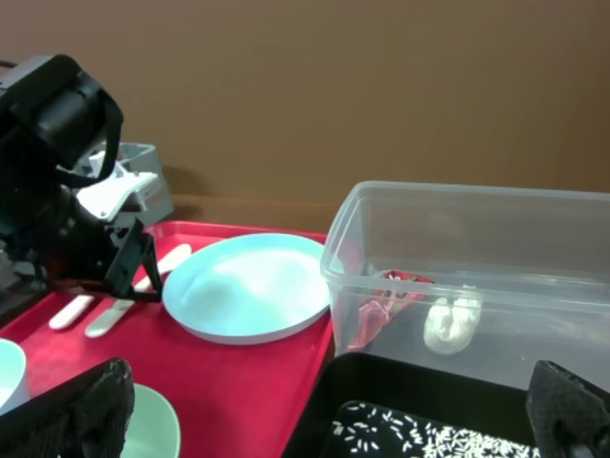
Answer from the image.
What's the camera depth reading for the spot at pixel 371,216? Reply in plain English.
From where the picture was taken, the spot at pixel 371,216 is about 43.0 centimeters away.
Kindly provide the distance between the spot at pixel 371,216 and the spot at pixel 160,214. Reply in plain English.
The Euclidean distance from the spot at pixel 371,216 to the spot at pixel 160,214 measures 34.7 centimeters.
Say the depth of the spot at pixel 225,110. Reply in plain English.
The depth of the spot at pixel 225,110 is 63.0 centimeters.
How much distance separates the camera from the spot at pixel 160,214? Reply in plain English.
The z-distance from the camera to the spot at pixel 160,214 is 62.9 centimeters.
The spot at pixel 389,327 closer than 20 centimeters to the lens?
no
